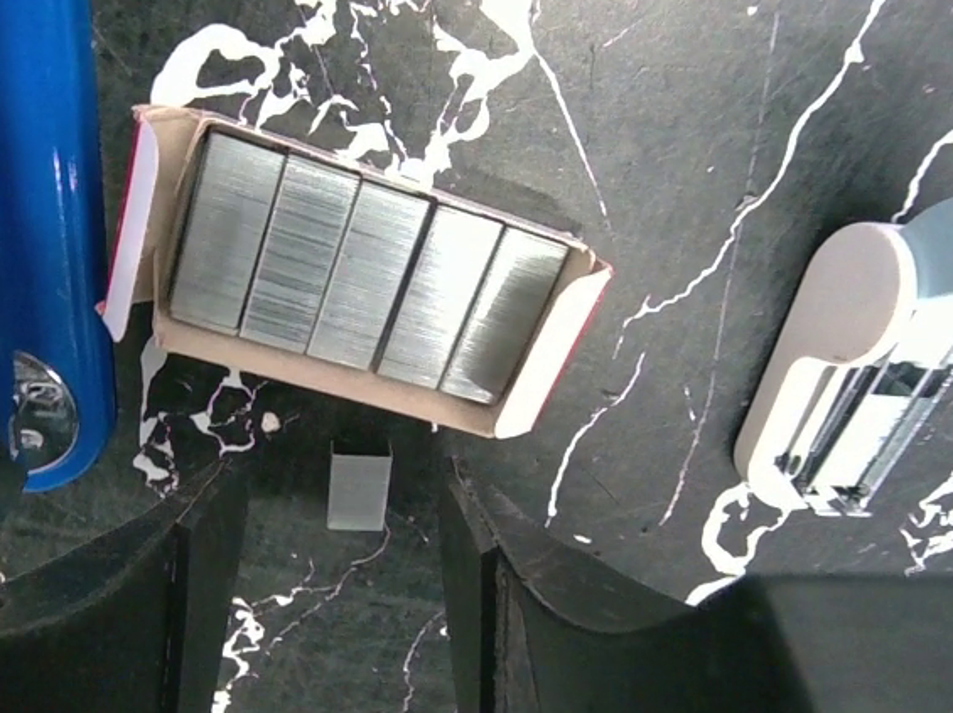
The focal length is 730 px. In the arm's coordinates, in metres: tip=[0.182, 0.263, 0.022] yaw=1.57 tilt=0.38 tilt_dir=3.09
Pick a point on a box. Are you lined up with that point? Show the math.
Box: pixel (172, 128)
Going straight down, the gripper lands at: (337, 460)
Offset right in the picture: about -0.023 m
Offset up in the picture: about 0.069 m
Picture right, in the arm's axes = (cos(yaw), sin(yaw)) = (cos(1.57), sin(1.57)) = (0.001, 1.000)
Picture up, in the arm's axes = (-sin(yaw), cos(yaw)) = (-1.000, 0.001)
Move = offset right * picture right + offset up * picture up = -0.023 * (0.001, 1.000) + 0.069 * (-1.000, 0.001) = (-0.069, -0.023) m
Goal = tip + move = (0.182, 0.263) + (-0.069, -0.023) = (0.113, 0.240) m
Distance to move = sqrt((-0.069)^2 + (-0.023)^2) = 0.073 m
Lined up (within 0.02 m)? 0.073 >= 0.02, so no
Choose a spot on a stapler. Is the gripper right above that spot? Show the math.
Stapler: pixel (928, 299)
Going straight down, the gripper lands at: (337, 460)
Offset right in the picture: about 0.095 m
Offset up in the picture: about 0.044 m
Picture right, in the arm's axes = (cos(yaw), sin(yaw)) = (cos(1.57), sin(1.57)) = (0.001, 1.000)
Picture up, in the arm's axes = (-sin(yaw), cos(yaw)) = (-1.000, 0.001)
Move = offset right * picture right + offset up * picture up = 0.095 * (0.001, 1.000) + 0.044 * (-1.000, 0.001) = (-0.044, 0.095) m
Goal = tip + move = (0.182, 0.263) + (-0.044, 0.095) = (0.138, 0.358) m
Distance to move = sqrt((-0.044)^2 + 0.095^2) = 0.105 m
Lined up (within 0.02 m)? 0.105 >= 0.02, so no
